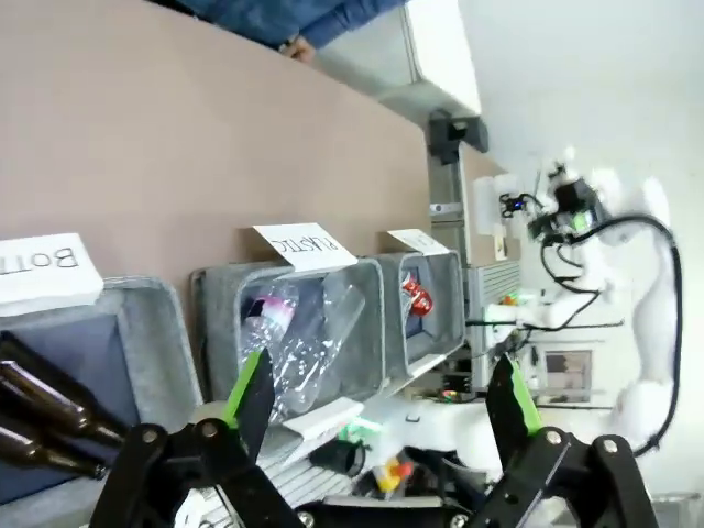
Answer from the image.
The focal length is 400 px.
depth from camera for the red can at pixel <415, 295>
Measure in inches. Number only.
33.3
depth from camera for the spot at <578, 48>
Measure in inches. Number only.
93.2
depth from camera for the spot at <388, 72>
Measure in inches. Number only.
56.1
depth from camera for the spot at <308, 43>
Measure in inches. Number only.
26.8
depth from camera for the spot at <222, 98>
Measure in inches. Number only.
19.9
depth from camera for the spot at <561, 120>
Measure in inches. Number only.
114.4
